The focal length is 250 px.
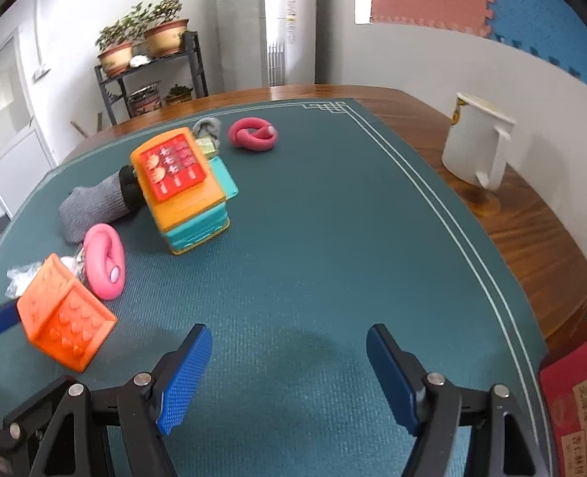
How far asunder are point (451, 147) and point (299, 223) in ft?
0.73

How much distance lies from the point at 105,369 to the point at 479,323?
0.824ft

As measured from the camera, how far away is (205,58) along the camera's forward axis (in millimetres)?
1222

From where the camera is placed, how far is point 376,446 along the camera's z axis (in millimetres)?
88

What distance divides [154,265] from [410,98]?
66.3 cm

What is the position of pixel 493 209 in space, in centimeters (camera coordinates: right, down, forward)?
(22.7, -3.8, 21.9)

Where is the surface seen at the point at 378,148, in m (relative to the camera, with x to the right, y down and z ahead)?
(0.106, -0.113, 0.289)

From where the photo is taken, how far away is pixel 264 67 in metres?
0.98

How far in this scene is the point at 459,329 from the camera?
128 mm

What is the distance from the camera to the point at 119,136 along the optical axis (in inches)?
17.37

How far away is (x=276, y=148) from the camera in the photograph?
11.42 inches

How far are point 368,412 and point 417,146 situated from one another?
1.095 ft

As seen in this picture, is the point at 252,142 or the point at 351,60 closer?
the point at 252,142

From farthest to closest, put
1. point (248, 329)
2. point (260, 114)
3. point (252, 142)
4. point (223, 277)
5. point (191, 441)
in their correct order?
1. point (260, 114)
2. point (252, 142)
3. point (223, 277)
4. point (248, 329)
5. point (191, 441)

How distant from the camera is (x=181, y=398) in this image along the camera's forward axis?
6.8 cm

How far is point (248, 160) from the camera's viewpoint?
0.27 metres

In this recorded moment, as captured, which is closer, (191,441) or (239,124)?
(191,441)

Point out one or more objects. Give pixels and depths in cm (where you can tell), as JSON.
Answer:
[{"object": "white mug", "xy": [479, 145], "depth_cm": 21.1}, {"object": "red box", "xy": [574, 412]}, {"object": "cube", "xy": [64, 322]}]
